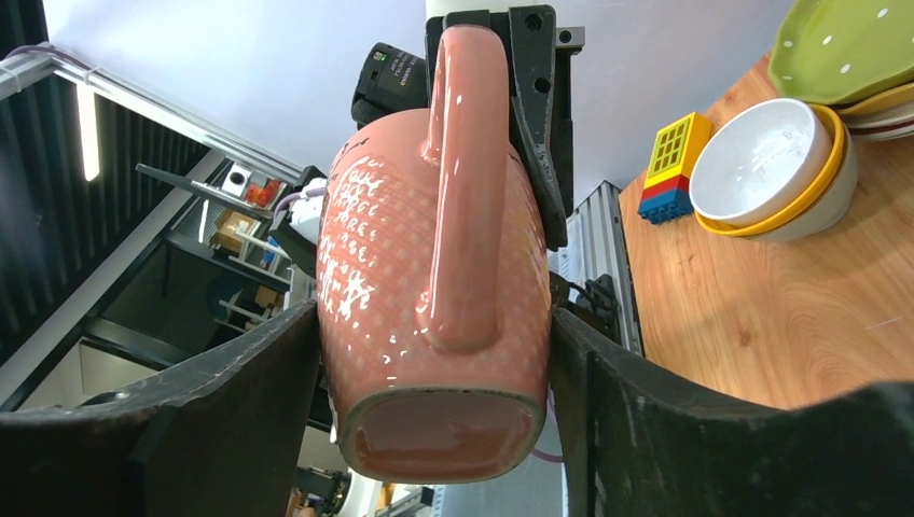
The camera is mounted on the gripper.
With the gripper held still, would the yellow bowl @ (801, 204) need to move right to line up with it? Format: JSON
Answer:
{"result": false}
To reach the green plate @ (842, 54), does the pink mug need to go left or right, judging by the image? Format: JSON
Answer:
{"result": "right"}
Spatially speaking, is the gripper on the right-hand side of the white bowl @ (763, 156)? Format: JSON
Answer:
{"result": false}
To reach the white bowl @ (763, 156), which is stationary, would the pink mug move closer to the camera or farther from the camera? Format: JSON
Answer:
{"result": "farther"}
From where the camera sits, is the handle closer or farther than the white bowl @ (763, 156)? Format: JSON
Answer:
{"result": "closer"}
